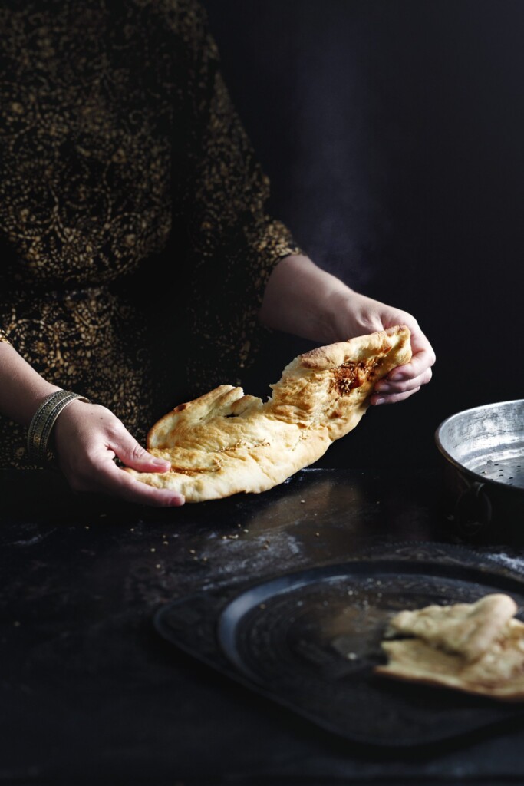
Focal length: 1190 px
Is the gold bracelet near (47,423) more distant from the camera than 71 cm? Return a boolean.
true
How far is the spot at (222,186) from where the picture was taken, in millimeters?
1311 mm
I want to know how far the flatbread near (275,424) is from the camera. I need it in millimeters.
1106 mm
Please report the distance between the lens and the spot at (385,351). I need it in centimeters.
113.4 cm
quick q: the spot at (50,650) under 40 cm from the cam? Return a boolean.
false
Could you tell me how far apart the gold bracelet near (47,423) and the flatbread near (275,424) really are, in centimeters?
21.0 cm
